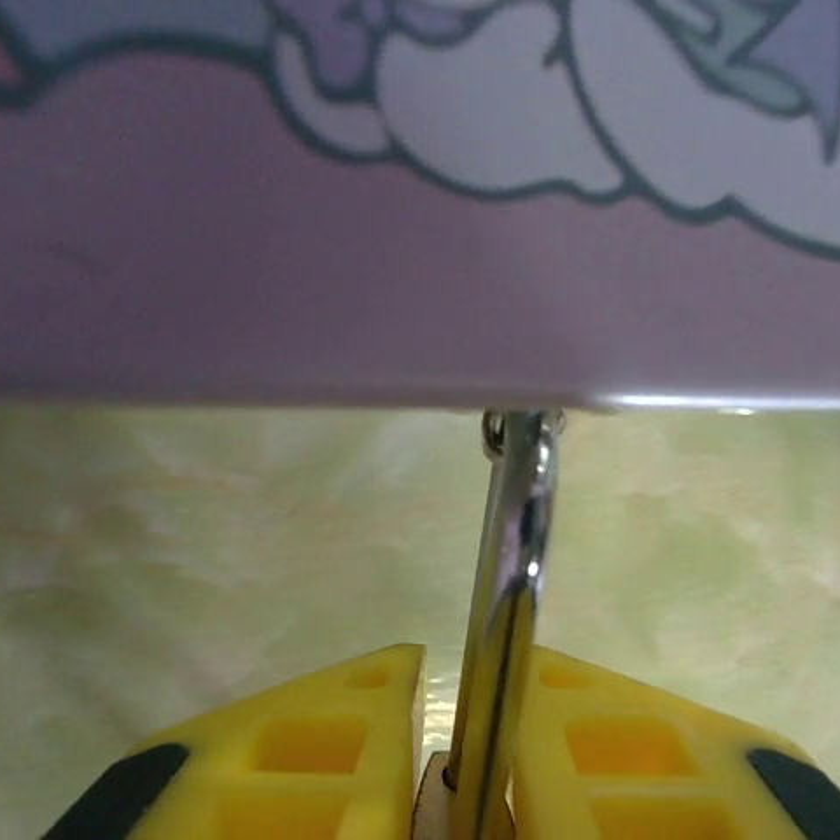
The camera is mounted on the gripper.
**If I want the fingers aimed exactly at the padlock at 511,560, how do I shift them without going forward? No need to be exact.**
Right: 0 in, then up: 1 in

